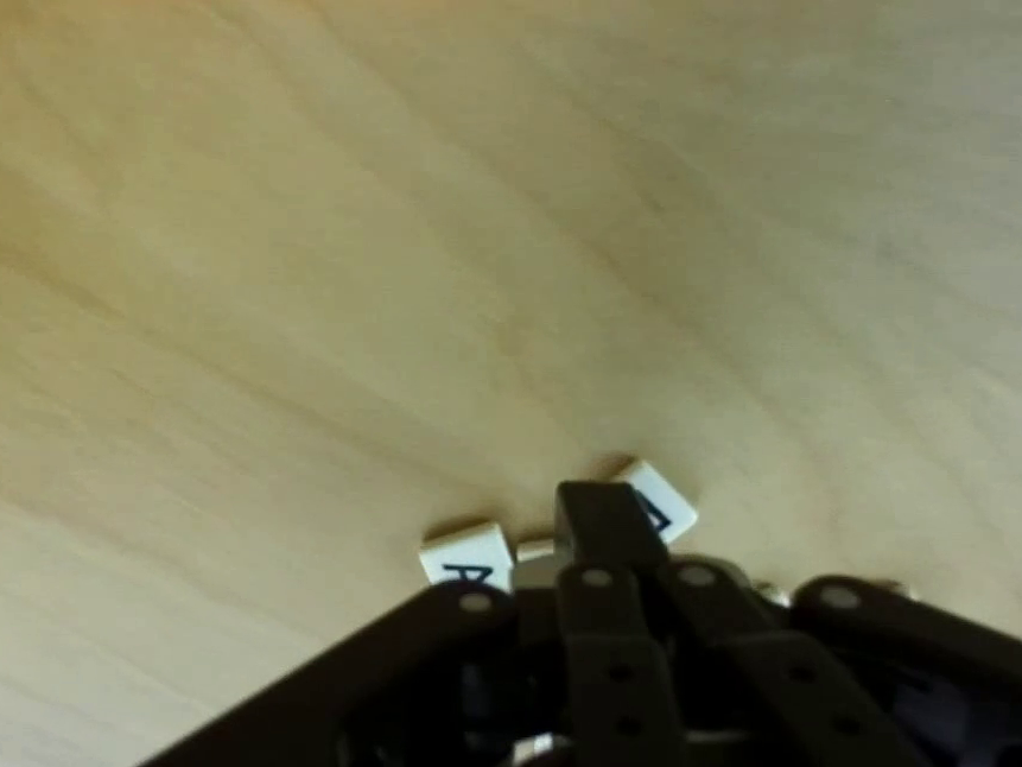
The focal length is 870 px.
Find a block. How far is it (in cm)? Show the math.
Position in the image: (468, 556)
Endpoints: (421, 549), (512, 558)
Size in pixels = √((512 - 421)² + (558 - 549)²) = 91 px
Real size ≈ 2.0 cm
Distance = focal length × real size / size in pixels = 870 × 2.0 / 91 = 19.1 cm
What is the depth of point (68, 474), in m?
0.194
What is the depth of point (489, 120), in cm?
15.6
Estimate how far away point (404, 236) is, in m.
0.166
